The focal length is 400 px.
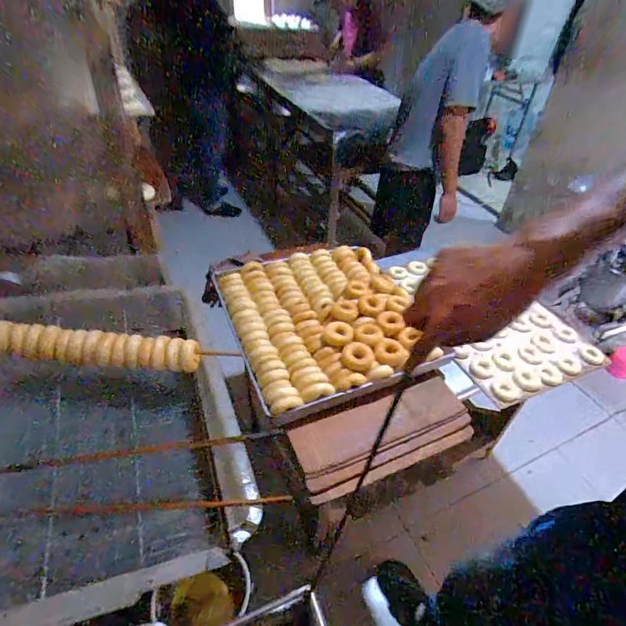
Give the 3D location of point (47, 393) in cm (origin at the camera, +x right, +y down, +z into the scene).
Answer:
(-48.9, 14.9, 76.2)

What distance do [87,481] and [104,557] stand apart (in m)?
0.12

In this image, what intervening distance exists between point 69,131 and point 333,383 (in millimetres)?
793

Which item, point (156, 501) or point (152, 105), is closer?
point (156, 501)

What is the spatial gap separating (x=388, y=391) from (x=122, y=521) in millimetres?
562

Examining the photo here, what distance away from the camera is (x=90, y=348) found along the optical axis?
80.8 centimetres

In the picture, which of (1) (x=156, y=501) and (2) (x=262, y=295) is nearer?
(1) (x=156, y=501)

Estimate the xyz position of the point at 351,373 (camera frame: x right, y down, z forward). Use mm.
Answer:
(84, 132, 860)

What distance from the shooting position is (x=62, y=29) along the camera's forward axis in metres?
0.80

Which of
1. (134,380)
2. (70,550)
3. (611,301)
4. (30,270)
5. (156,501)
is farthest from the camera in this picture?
(611,301)

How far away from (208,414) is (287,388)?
0.534ft

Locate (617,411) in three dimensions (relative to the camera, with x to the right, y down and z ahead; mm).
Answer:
(1489, 482, 1826)

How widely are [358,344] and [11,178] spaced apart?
0.81 meters

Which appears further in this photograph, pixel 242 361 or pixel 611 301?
pixel 611 301

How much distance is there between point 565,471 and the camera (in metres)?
1.78

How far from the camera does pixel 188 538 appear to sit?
0.70m

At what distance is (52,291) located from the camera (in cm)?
96.8

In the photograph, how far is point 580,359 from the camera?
1.00 meters

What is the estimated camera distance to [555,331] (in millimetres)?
1093

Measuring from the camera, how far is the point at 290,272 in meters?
1.15

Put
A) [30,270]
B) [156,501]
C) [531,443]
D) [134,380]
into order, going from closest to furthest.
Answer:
[156,501], [134,380], [30,270], [531,443]

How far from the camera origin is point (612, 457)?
1771 mm

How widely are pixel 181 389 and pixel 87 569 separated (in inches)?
12.62
